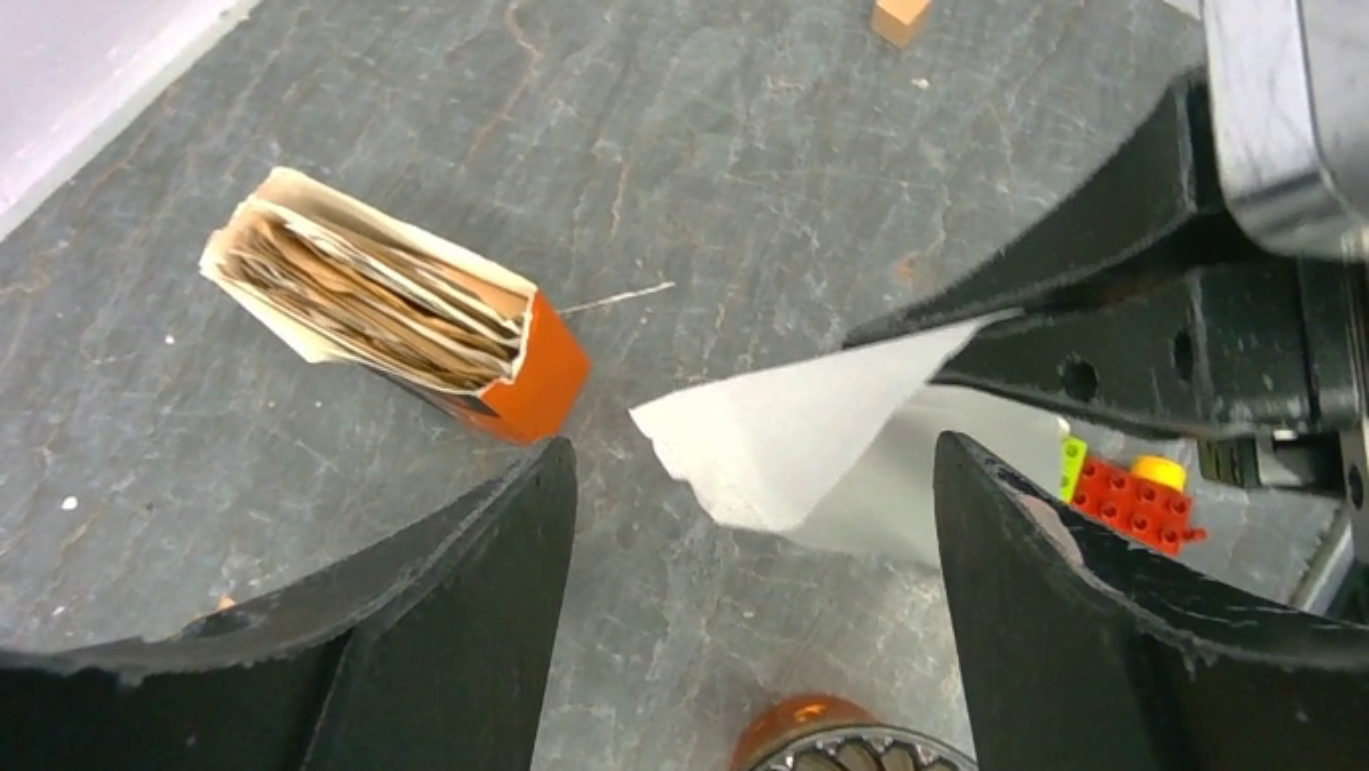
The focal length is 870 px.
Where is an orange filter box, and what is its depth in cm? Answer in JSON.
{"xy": [379, 299], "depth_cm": 37.1}
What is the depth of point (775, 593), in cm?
45.0
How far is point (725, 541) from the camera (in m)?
0.457
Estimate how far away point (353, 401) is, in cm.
47.6
